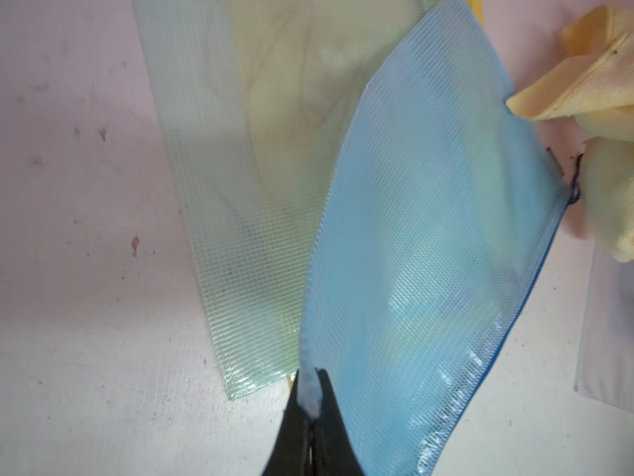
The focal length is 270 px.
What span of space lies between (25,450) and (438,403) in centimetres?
26.9

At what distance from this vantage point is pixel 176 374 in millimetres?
156

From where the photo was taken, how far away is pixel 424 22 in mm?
231

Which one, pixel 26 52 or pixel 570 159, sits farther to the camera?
pixel 570 159

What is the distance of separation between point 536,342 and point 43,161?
0.411 metres

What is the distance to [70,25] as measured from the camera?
141mm

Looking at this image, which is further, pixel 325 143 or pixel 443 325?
pixel 443 325

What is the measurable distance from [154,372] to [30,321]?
0.066m

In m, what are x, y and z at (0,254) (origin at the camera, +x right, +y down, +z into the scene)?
(-0.161, 0.008, 0.128)

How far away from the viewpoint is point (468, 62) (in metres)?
0.247

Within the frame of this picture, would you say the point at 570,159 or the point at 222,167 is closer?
the point at 222,167

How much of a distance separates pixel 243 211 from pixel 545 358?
32.5cm

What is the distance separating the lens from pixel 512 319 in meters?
0.262

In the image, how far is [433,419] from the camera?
22.5cm

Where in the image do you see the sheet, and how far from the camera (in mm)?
(421, 246), 220 mm

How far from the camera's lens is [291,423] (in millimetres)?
70

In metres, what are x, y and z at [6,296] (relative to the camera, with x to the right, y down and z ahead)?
(-0.158, 0.028, 0.128)

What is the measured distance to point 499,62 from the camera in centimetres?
26.4
